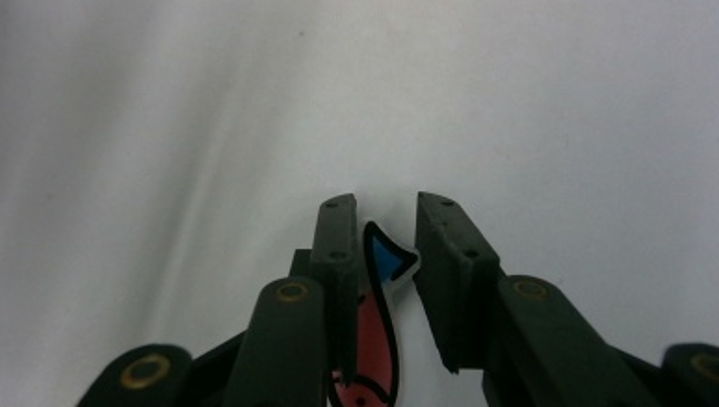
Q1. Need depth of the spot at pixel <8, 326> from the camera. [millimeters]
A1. About 113 millimeters.

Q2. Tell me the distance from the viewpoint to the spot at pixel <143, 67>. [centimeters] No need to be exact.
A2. About 12 centimeters.

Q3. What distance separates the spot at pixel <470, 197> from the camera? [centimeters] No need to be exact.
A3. About 11 centimeters.

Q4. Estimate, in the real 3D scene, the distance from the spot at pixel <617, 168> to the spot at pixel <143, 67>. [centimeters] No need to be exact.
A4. About 14 centimeters.

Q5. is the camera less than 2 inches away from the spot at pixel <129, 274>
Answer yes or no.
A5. No.

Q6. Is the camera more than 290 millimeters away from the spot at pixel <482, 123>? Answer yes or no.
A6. No.

